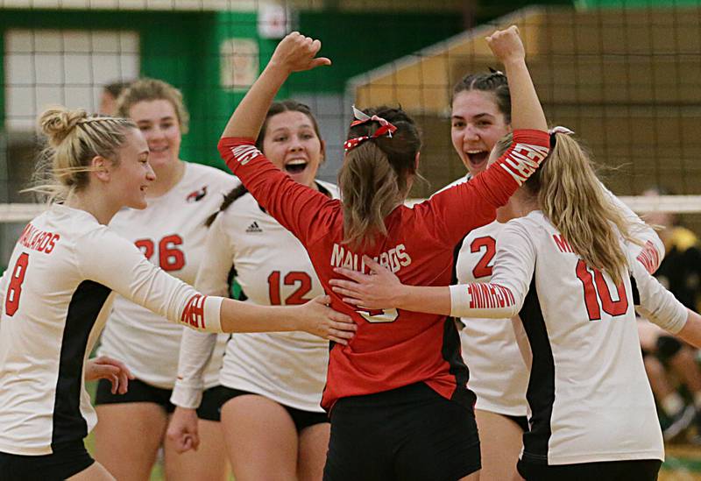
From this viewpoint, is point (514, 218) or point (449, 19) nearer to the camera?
point (514, 218)

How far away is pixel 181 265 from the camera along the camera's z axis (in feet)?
29.4

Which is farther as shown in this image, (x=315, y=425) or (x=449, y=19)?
(x=449, y=19)

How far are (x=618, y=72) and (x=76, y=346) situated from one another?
1470cm

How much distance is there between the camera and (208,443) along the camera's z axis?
336 inches

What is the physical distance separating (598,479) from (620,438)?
0.13 m

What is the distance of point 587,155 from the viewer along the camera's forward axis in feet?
22.4

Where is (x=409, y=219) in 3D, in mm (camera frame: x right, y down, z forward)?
(165, -59, 6012)

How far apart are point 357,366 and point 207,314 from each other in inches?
23.6

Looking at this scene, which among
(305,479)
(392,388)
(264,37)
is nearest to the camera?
(392,388)

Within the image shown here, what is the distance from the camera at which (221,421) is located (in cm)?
809

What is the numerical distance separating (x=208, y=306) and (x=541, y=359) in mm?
1020

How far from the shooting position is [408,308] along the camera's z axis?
5828mm

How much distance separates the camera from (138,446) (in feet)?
28.7

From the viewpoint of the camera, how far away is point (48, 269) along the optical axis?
254 inches

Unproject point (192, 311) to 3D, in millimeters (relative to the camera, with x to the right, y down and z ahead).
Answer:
(-471, 211, 6434)

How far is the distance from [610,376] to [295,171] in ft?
7.77

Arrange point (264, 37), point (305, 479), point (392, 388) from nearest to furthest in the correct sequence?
point (392, 388) < point (305, 479) < point (264, 37)

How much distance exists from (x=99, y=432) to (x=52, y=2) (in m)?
16.7

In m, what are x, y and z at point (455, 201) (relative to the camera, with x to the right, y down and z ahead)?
(0.29, -0.11, 6.00)

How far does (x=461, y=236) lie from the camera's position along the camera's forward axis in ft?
19.8

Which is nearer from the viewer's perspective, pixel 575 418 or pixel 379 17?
pixel 575 418

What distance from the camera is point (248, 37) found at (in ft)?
85.7
